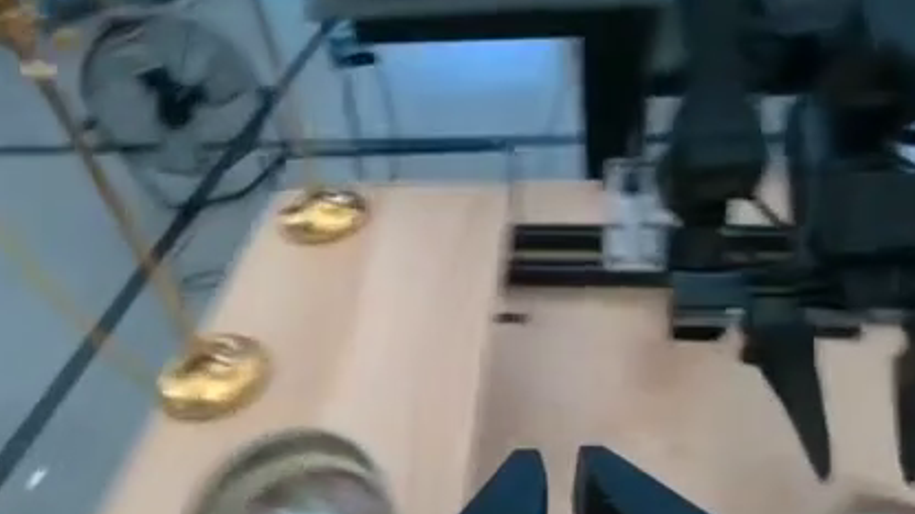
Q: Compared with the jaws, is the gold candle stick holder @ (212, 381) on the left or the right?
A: Left, judging by the image.
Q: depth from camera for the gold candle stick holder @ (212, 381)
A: 41.8 cm from the camera.
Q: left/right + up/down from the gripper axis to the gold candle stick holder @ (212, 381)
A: Move 17.2 cm left and 10.5 cm down.
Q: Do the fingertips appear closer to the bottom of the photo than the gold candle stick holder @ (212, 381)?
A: Yes.
